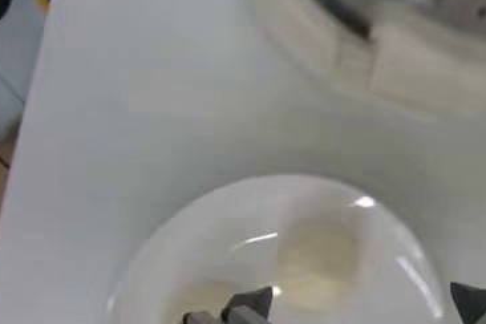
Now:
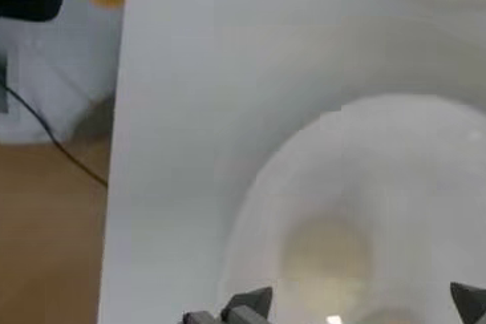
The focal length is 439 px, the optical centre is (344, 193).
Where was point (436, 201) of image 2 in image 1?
[327, 273]
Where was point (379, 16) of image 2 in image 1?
[293, 94]
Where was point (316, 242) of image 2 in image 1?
[204, 303]
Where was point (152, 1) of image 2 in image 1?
[67, 55]
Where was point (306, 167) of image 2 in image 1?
[200, 232]
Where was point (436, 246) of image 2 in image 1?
[323, 315]
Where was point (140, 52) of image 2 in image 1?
[48, 102]
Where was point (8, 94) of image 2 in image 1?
out of view
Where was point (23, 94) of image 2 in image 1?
out of view
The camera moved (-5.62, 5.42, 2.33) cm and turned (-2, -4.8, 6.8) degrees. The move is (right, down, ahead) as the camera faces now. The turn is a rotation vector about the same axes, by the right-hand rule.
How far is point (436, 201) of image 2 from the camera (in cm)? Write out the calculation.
In image 1: (327, 273)
Lens distortion: small
Without the rotation = (327, 273) rotated by (2, 4.8, -6.8) degrees = (372, 257)
Disparity in x = 372 − 436 = -64 px
Pixels from centre = 372 − 344 = 28 px
Depth = (focal length × move right − pixels from centre × move ahead) / disparity = (439 × (-5.62) − 28 × 2.33) / (-64) = (-2467.18 − 65.24) / (-64) = -2532.42 / (-64) = 39.6 cm
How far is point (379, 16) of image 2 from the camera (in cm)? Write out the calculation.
In image 1: (293, 94)
Lens distortion: small
Without the rotation = (293, 94) rotated by (2, 4.8, -6.8) degrees = (317, 83)
Disparity in y = 83 − 16 = 67 px
Pixels from centre = 83 − 193 = -110 px
Depth = (focal length × move down − pixels from centre × move ahead) / disparity = (439 × 5.42 − (-110) × 2.33) / 67 = (2379.38 − (-256.3)) / 67 = 2635.68 / 67 = 39.3 cm
